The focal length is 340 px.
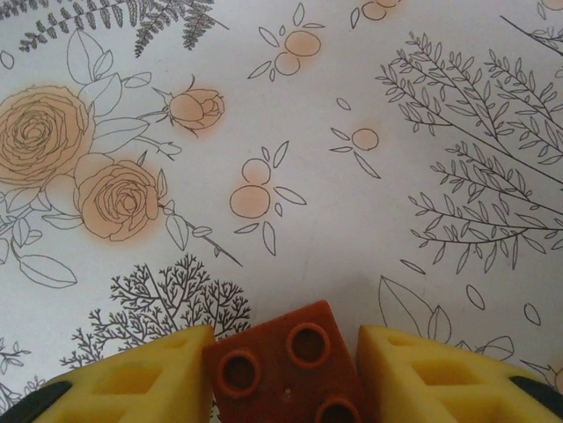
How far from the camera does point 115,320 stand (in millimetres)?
101

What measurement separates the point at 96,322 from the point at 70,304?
10 millimetres

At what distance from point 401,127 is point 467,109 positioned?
0.023m

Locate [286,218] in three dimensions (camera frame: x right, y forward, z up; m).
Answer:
(0.001, 0.106, -0.002)

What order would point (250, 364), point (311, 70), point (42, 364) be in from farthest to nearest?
point (311, 70), point (42, 364), point (250, 364)

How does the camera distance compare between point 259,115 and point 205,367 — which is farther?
point 259,115

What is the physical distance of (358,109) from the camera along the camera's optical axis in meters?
0.115

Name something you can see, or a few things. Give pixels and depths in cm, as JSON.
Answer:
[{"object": "orange-brown lego brick", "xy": [286, 366], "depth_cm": 7.7}]

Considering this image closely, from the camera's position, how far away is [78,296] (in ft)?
0.338

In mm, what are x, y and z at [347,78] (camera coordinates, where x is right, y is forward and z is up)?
(22, 118, 46)

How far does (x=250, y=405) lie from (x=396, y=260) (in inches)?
2.19

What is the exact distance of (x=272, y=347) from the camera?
0.079 meters

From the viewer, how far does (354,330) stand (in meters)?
0.097

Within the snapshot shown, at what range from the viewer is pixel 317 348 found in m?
0.078

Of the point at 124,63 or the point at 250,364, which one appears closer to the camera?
the point at 250,364

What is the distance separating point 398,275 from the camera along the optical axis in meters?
0.100

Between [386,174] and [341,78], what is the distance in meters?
0.038

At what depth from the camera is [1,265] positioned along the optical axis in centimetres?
10.7
